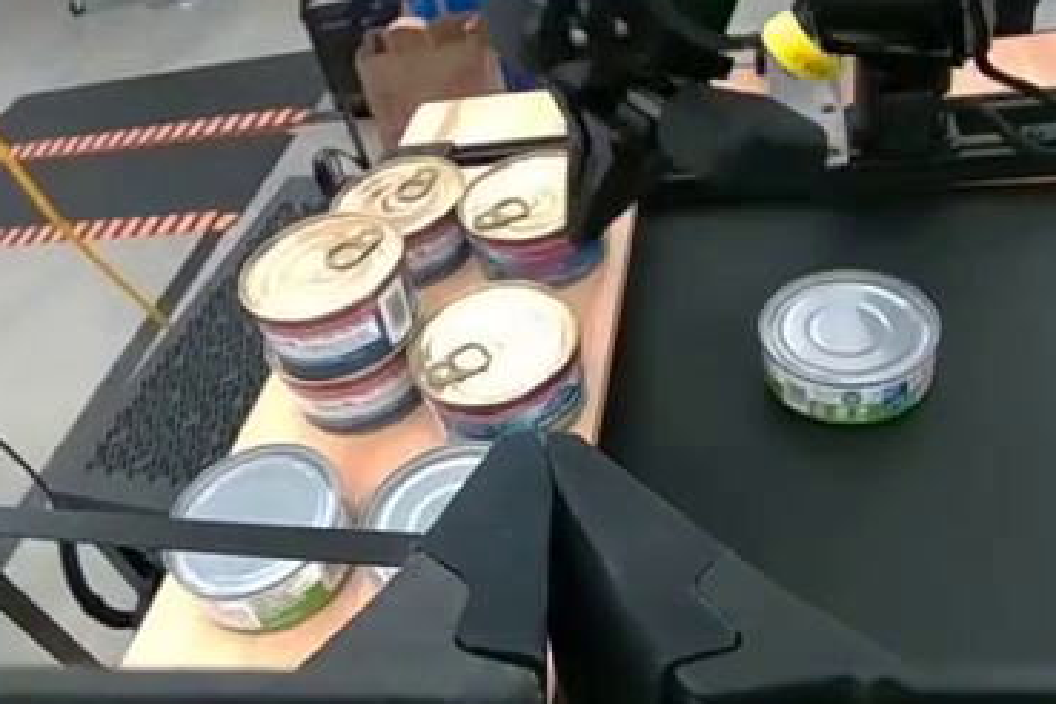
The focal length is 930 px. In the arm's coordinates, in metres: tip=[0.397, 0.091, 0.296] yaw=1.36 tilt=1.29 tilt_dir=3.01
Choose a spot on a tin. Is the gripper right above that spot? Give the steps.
Tin: pixel (848, 324)
Going straight down, the gripper lands: below the picture
Offset right in the picture ≈ 0.134 m
Offset up in the picture ≈ 0.304 m
Picture right, in the arm's axes = (cos(yaw), sin(yaw)) = (cos(1.36), sin(1.36)) = (0.209, 0.978)
Picture up, in the arm's axes = (-sin(yaw), cos(yaw)) = (-0.978, 0.209)
Move = offset right × picture right + offset up × picture up = 0.134 × (0.209, 0.978) + 0.304 × (-0.978, 0.209) = (-0.269, 0.195) m
Target = tip + move = (0.397, 0.091) + (-0.269, 0.195) = (0.128, 0.286) m
Length of the move = √((-0.269)² + 0.195²) = 0.332 m
Lined up (within 0.02 m)? 0.332 ≥ 0.02, so no
